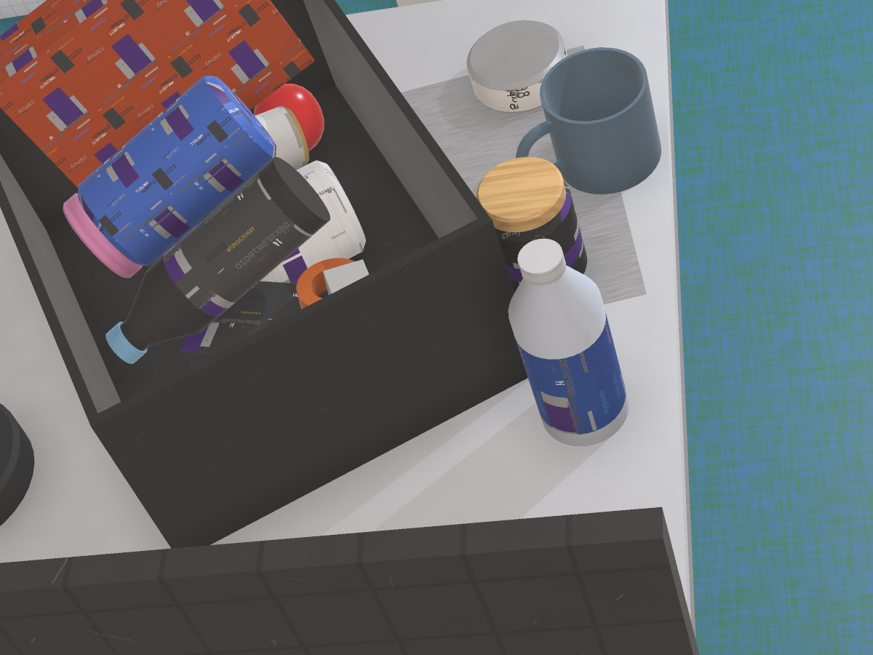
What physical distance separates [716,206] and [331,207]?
1.09m

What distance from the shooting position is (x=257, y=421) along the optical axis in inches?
48.04

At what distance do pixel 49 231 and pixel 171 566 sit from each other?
0.60 m

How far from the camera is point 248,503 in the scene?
1.27 metres

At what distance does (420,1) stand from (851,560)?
119.1cm

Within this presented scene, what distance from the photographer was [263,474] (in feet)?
4.13

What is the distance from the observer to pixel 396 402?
4.164ft

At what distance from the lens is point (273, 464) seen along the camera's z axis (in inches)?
49.50

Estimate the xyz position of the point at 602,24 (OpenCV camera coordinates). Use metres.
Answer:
(0.146, -0.265, 1.540)

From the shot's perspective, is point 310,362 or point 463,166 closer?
point 310,362

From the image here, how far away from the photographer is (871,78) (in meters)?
2.44

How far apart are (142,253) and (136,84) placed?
151mm

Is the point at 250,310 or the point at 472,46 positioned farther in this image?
the point at 472,46

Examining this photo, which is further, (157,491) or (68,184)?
(68,184)

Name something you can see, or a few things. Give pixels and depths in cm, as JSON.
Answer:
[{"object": "bottle", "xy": [221, 259], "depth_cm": 125.8}, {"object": "jar", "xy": [531, 211], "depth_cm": 128.6}]

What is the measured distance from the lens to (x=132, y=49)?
1.35 metres

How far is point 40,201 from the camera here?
4.974 ft

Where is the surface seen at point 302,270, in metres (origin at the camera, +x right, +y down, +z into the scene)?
(-0.106, -0.045, 1.384)
